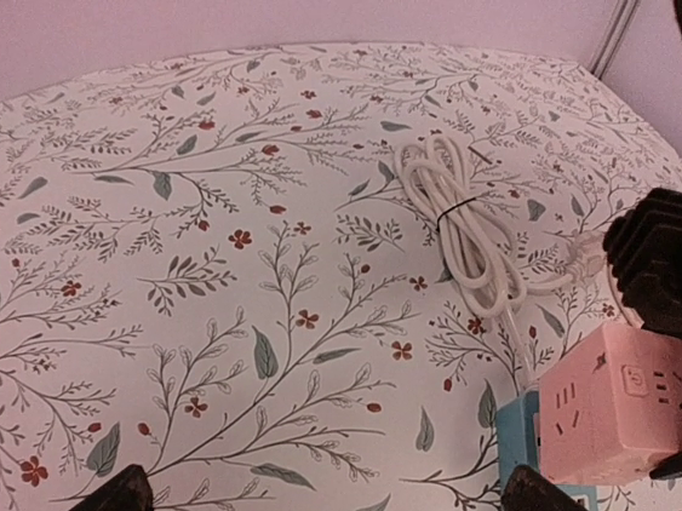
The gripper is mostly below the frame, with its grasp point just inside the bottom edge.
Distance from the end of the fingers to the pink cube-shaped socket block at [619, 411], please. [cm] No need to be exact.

Roughly 12 centimeters

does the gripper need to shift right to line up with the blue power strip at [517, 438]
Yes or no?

Yes

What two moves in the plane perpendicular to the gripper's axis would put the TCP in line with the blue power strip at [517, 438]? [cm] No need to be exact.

11 centimeters to the right; 8 centimeters down

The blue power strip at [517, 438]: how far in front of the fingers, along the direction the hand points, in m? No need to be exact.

Roughly 0.09 meters

